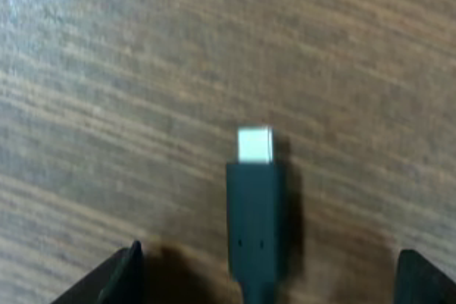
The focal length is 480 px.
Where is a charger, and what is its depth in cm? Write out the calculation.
Location: (255, 209)
Opposite edges: (228, 245), (284, 245)
Apparent size = 284 − 228 = 56 px
Physical size ≈ 1.1 cm
Depth = focal length × physical size ÷ apparent size = 480 × 1.1 ÷ 56 = 9.4 cm
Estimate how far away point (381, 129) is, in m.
0.102
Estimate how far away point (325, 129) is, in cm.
10.1
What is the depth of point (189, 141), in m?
0.101
